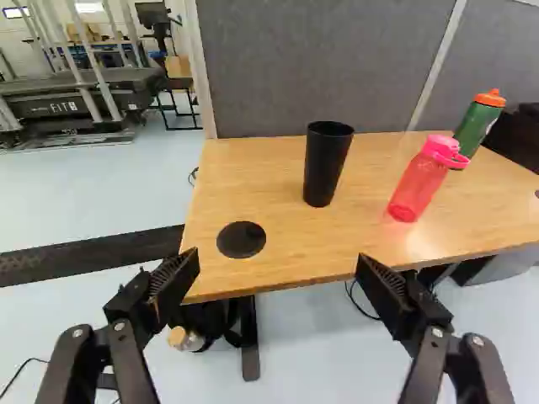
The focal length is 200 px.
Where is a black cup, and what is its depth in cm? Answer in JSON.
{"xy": [328, 138], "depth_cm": 34.5}
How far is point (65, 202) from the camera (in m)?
1.492
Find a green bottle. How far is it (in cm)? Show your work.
Position in the image: (482, 115)
Opposite edges: (466, 113), (490, 128)
Apparent span = sqrt((490 - 466)^2 + (128 - 113)^2) = 28 px
True span ≈ 7.7 cm
Distance from the camera = focal length * true span / apparent span = 200 * 7.7 / 28 = 55.0 cm
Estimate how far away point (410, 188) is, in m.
0.387
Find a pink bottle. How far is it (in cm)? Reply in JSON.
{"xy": [425, 172], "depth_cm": 35.7}
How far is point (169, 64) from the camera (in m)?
3.565
